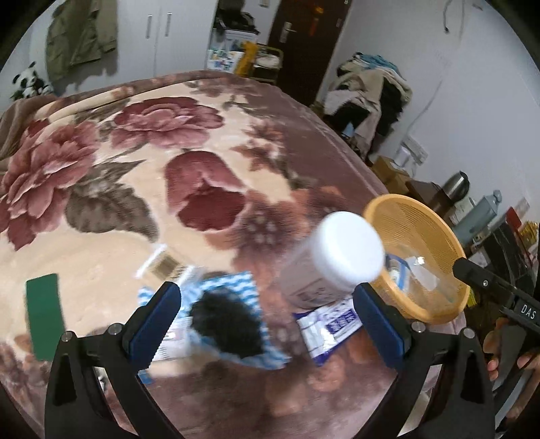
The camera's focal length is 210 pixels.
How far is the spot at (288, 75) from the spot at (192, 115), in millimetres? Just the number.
1846
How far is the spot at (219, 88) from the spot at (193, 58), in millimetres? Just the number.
729
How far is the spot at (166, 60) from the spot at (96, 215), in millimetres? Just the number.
1411
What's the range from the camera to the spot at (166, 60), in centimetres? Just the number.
100.8
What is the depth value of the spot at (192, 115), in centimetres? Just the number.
60.0
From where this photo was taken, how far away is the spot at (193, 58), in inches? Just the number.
42.9
